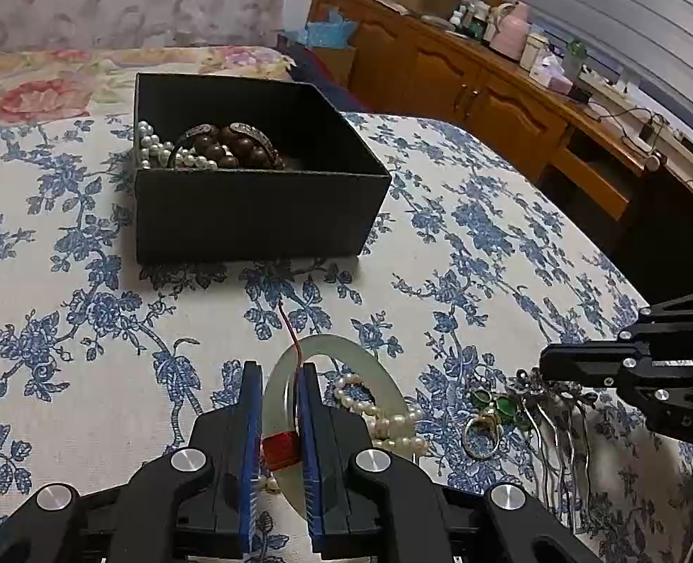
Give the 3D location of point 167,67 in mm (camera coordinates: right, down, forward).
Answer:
(-495, -613, 1060)

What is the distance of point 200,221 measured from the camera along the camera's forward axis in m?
0.197

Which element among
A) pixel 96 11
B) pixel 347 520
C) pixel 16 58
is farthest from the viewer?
pixel 96 11

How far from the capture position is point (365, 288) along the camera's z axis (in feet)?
0.804

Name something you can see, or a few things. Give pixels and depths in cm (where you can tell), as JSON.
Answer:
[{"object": "black jewelry box", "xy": [252, 203], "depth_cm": 20.1}, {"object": "silver hair comb", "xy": [561, 437], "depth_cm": 21.1}, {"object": "pearl strand", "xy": [384, 419]}, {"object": "pale green jade bangle", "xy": [377, 380]}, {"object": "wooden cabinet", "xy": [494, 96], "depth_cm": 137.4}]

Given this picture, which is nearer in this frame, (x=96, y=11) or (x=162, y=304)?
(x=162, y=304)

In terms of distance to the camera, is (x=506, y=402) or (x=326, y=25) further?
(x=326, y=25)

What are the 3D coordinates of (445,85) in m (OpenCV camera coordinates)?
(0.397, -0.730, 1.511)

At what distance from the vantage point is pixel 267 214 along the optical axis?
0.688 ft

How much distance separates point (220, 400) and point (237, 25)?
7.206 ft

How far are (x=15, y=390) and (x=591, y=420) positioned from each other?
30.0cm

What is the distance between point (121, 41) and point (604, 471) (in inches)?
86.77

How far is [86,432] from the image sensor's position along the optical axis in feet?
0.447

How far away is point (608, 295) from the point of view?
1.122 feet

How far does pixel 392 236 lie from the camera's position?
291 millimetres

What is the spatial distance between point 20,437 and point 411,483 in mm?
142

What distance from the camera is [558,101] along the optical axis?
1.211 metres

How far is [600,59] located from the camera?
141.1 cm
